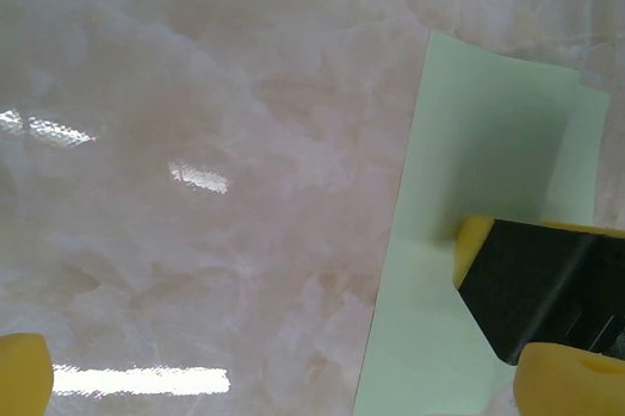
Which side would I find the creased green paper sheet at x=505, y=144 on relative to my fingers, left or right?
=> right
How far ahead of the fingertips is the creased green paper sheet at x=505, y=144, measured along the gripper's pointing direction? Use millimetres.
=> 159 millimetres
